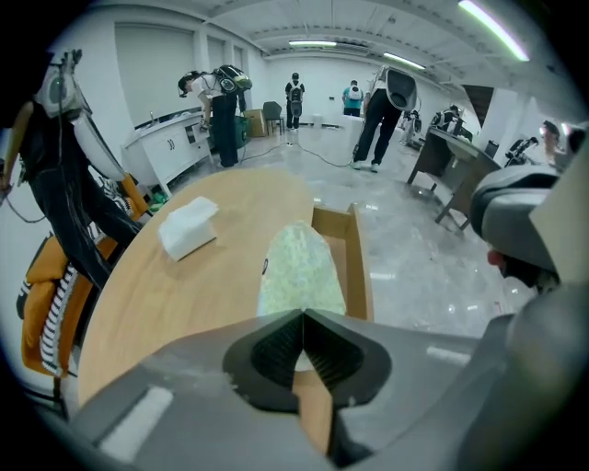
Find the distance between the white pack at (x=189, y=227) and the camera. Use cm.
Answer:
20.8 cm.
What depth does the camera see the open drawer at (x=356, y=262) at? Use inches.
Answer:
11.7 in.
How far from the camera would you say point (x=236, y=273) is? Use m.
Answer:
0.219 m.
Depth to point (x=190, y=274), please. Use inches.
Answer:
8.4 in.
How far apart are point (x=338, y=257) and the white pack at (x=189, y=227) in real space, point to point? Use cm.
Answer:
35.2 cm.
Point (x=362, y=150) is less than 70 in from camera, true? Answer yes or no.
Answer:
Yes.
